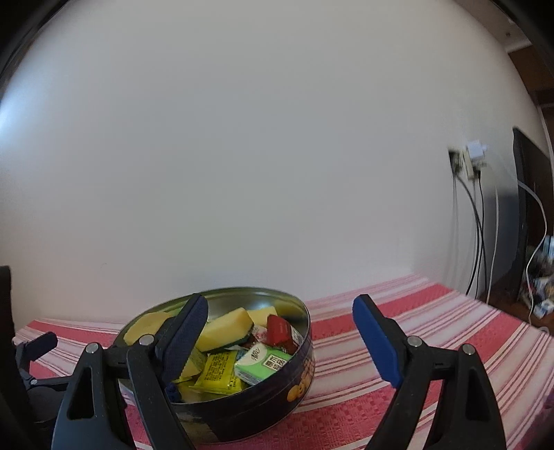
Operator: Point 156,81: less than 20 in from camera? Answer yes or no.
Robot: yes
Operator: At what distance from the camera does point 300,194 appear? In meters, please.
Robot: Looks like 0.370 m.
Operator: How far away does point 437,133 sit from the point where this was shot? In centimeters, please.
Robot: Roughly 37.5 cm.
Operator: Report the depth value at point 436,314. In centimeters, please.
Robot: Roughly 31.0 cm.
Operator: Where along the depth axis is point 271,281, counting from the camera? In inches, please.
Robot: Around 15.8 in.
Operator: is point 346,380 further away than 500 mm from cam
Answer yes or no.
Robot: no
